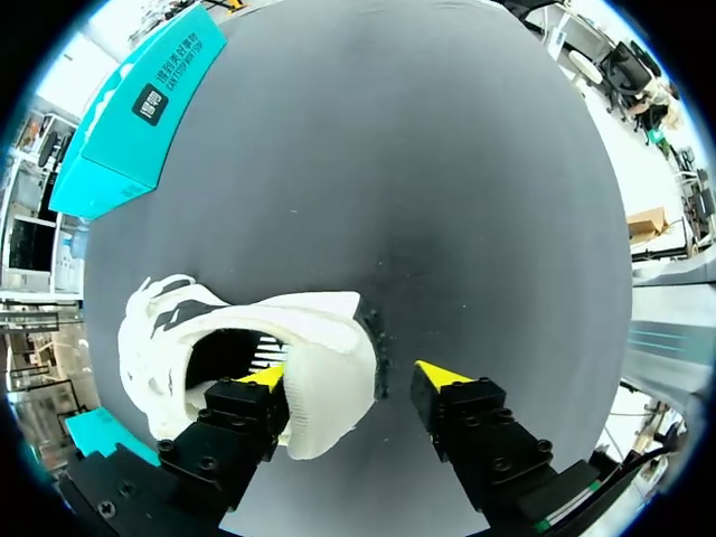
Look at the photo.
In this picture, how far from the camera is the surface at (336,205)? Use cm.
19.3cm
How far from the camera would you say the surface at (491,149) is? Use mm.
182mm
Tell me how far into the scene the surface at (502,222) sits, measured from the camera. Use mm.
178mm
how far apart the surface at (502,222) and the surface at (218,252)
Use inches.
10.5in
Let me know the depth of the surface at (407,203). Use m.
0.187m
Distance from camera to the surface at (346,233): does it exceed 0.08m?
yes
